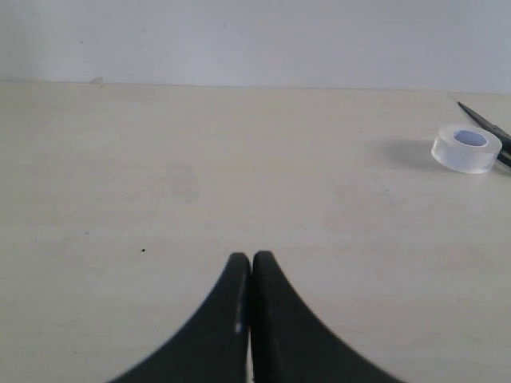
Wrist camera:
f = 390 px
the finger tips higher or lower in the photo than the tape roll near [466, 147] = lower
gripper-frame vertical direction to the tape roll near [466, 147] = down
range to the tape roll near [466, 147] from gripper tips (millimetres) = 438
